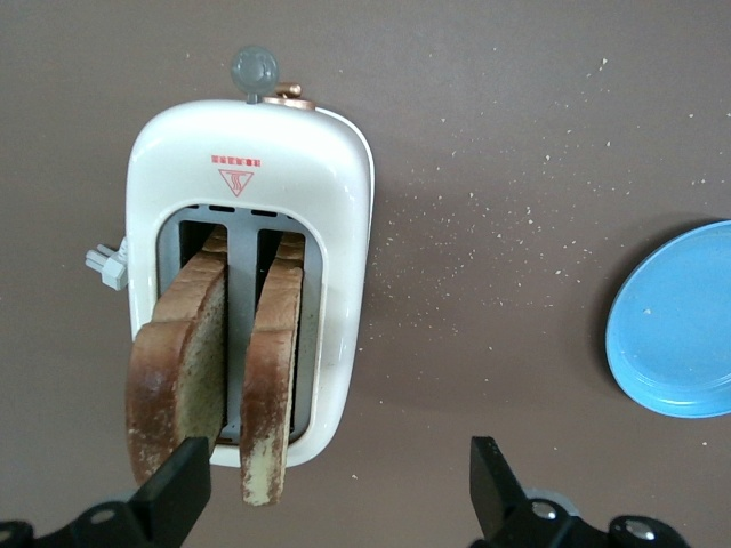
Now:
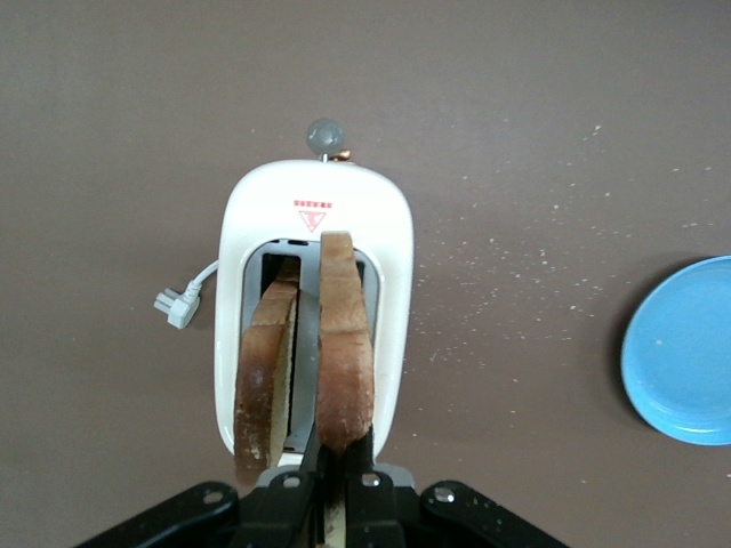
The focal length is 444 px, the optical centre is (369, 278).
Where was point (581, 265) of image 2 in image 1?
[572, 225]
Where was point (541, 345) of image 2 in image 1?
[521, 312]
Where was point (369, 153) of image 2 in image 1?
[328, 87]
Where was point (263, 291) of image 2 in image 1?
[182, 266]
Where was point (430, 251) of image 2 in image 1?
[400, 206]
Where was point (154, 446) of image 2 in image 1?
[103, 411]
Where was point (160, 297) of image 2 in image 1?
[90, 255]
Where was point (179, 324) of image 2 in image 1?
[116, 286]
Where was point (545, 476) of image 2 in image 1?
[516, 443]
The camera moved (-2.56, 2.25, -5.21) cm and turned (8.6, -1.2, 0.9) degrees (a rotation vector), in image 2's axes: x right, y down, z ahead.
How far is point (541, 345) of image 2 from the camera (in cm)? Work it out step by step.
Match in image 1: (521, 312)
Lens distortion: small
Corrected for the turn = (521, 312) rotated by (-8.6, 1.2, -0.9) degrees = (536, 378)
Shift in y = 378 - 345 = 33 px
Pixels from centre = 378 - 278 = 100 px
Depth = (focal length * move down - pixels from centre * move ahead) / shift = (444 * 2.25 - 100 * (-5.21)) / 33 = (999 - (-521)) / 33 = 1520 / 33 = 46.1 cm
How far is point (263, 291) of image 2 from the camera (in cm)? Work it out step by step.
Match in image 1: (182, 266)
Lens distortion: small
Corrected for the turn = (182, 266) rotated by (-8.6, 1.2, -0.9) degrees = (192, 336)
Shift in x = 192 - 263 = -71 px
Pixels from centre = 192 - 369 = -177 px
Depth = (focal length * move right - pixels from centre * move ahead) / shift = (444 * (-2.56) - (-177) * (-5.21)) / (-71) = (-1136.64 - 922.17) / (-71) = -2058.81 / (-71) = 29.0 cm
